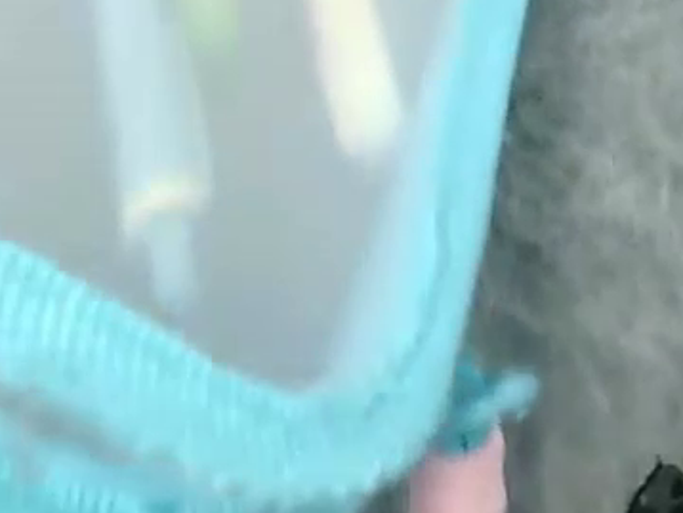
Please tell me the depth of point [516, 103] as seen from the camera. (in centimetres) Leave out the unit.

18.6

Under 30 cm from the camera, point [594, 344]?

Yes

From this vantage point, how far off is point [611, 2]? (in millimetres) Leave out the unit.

189

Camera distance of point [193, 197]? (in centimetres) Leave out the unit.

19.6

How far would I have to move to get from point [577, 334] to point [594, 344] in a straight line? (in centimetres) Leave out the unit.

0.4

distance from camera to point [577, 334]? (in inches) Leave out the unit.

6.9

